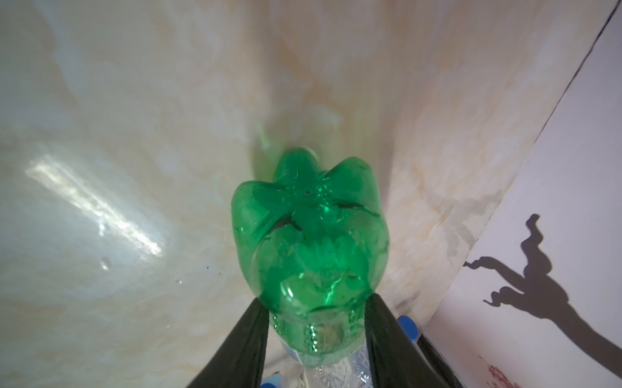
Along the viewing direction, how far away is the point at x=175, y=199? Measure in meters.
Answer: 0.093 m
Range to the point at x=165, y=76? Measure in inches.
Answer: 2.7 in
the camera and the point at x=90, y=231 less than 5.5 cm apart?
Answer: No
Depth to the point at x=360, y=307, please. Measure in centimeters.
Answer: 8.1 cm
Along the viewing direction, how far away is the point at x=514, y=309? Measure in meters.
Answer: 0.375 m
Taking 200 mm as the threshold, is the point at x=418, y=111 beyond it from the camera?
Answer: No
